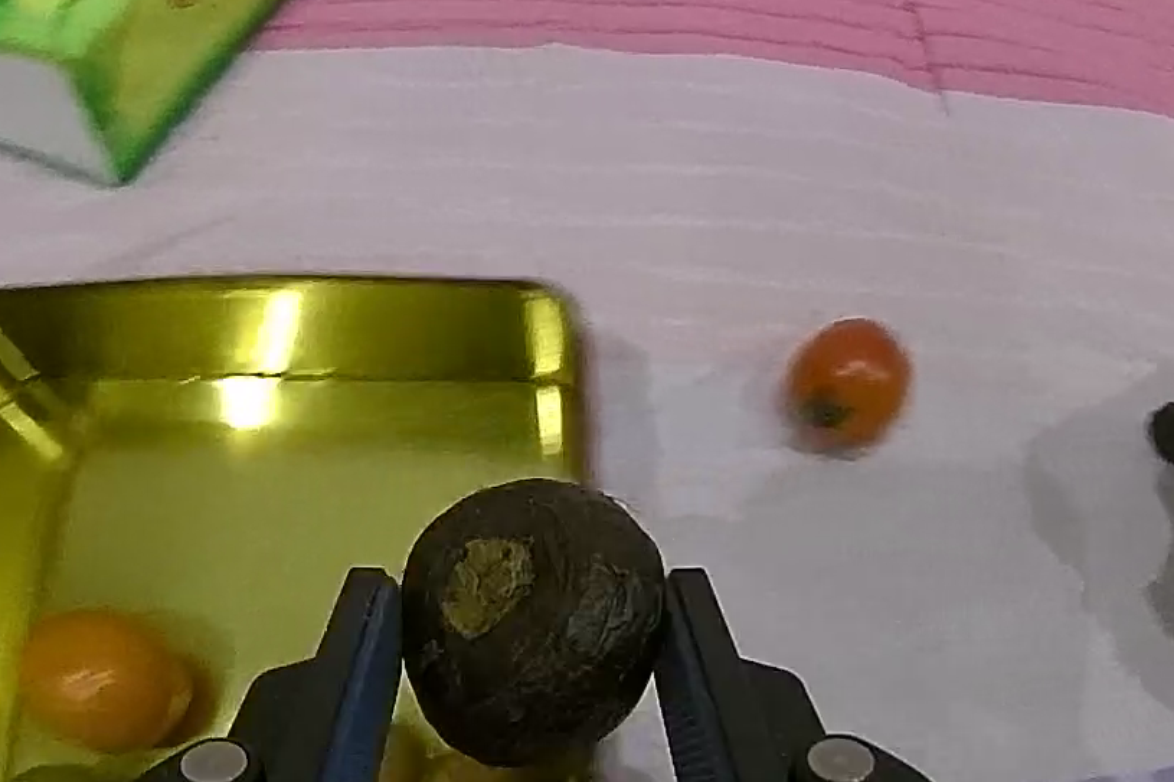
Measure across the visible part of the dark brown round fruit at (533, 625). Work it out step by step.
Physical span: about 3.9 cm
Endpoints: (533, 478), (533, 768)
Span in the image = 768 - 478 = 290 px
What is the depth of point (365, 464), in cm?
22.8
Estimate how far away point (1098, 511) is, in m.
0.218
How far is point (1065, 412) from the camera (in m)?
0.235
